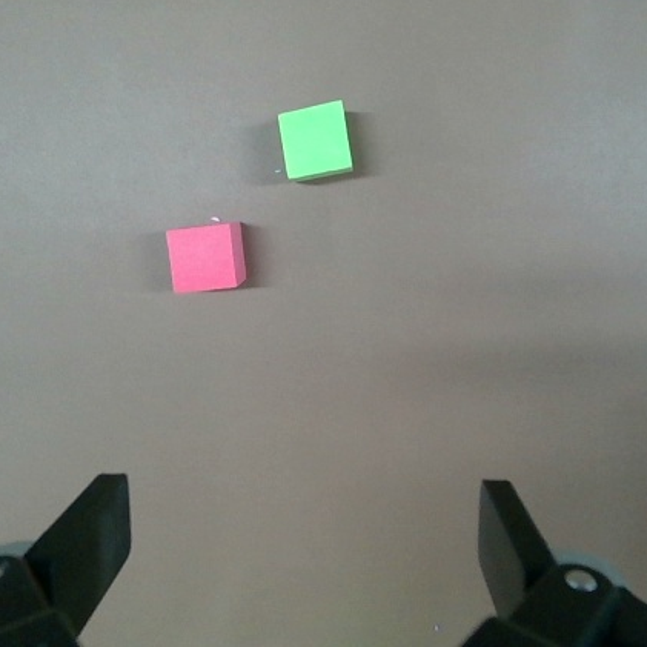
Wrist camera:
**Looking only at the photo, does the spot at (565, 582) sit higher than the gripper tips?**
no

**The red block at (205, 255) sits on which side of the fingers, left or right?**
left

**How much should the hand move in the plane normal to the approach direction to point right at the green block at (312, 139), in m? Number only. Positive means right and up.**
-0.018, 0.160

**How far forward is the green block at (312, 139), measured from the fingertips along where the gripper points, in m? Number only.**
0.389

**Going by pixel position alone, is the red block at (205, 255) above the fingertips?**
yes

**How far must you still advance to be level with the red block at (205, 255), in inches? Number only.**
15.6

